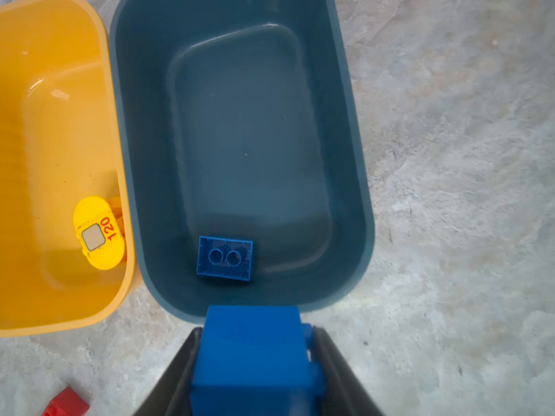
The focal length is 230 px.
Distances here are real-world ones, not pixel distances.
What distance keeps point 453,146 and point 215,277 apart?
0.236 metres

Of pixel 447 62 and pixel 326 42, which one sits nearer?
pixel 326 42

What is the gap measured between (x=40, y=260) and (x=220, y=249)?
0.198 m

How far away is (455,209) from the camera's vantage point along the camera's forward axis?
0.216 meters

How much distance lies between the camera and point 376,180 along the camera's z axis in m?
0.219

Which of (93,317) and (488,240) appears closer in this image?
(93,317)

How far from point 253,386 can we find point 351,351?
0.180 meters

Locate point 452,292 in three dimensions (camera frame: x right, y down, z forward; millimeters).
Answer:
(150, 68, 215)

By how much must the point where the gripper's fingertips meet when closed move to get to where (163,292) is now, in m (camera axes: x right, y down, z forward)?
(-0.073, 0.006, 0.066)

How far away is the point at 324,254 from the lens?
0.697 ft

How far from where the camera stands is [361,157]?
15.4 cm

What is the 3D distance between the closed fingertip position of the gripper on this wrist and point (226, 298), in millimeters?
93

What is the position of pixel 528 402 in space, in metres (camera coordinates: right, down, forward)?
(0.205, 0.149, 0.211)

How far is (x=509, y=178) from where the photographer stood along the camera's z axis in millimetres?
215

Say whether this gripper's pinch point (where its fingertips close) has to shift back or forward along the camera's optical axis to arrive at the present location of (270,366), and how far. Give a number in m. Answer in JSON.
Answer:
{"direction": "back", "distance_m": 0.019}

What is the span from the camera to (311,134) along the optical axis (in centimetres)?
21.7

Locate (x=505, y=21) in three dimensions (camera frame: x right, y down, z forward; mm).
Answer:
(193, -149, 217)

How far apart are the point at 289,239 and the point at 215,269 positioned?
0.071m

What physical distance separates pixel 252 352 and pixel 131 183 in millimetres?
139

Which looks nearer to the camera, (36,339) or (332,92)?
(332,92)

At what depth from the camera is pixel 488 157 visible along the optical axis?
0.216 meters

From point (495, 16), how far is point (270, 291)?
291mm

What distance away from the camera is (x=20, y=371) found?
0.230 m

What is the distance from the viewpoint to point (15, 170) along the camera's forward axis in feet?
0.704

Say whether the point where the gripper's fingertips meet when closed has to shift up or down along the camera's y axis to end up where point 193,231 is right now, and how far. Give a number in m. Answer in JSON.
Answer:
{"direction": "up", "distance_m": 0.030}
